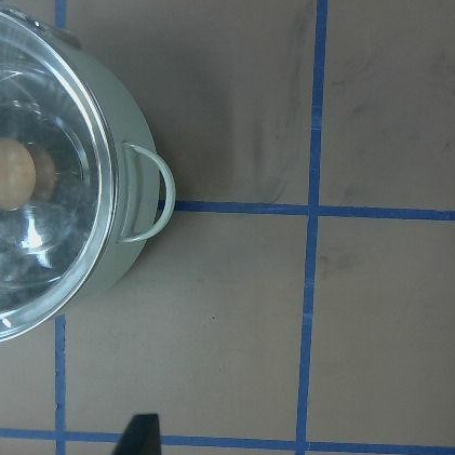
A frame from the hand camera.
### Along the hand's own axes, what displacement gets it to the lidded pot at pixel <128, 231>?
left: 11.8 cm / up: 4.3 cm / forward: 21.2 cm

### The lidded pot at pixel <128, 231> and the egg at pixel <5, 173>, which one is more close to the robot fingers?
the lidded pot

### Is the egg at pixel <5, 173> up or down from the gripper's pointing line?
up

